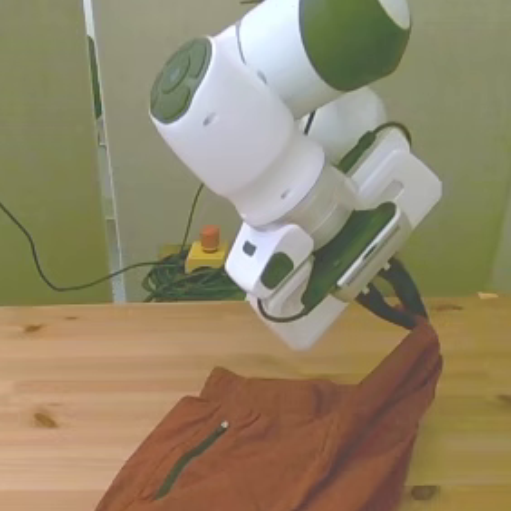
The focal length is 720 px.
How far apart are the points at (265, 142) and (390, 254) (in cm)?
18.4
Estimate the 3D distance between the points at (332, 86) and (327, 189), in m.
0.078
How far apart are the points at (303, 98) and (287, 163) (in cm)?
6.3
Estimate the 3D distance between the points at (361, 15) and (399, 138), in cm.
13.2
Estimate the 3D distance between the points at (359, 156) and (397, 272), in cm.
11.7
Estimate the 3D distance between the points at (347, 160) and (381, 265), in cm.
10.4
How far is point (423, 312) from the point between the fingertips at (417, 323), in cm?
2.0
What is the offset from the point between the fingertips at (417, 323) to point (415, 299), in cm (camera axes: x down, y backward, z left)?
-2.1, 2.7, 1.0
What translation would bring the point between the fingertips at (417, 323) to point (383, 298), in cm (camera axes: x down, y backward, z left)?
-2.2, 4.0, 4.5
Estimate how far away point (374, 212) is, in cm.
62.3
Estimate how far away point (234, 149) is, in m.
0.531
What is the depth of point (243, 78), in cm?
52.4
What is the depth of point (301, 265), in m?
0.606
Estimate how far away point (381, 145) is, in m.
0.611
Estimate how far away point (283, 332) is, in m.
0.635
